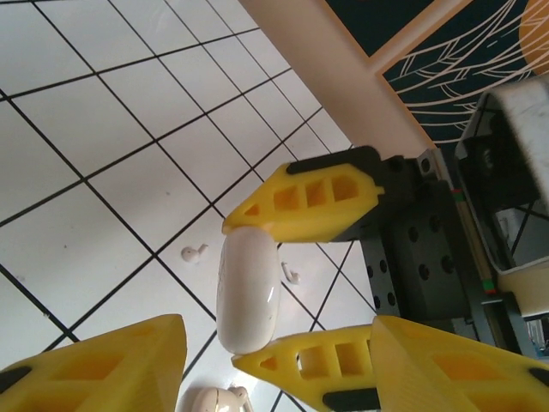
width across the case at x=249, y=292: 2.4 cm
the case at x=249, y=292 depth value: 11.9 cm
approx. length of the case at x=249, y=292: 4.6 cm
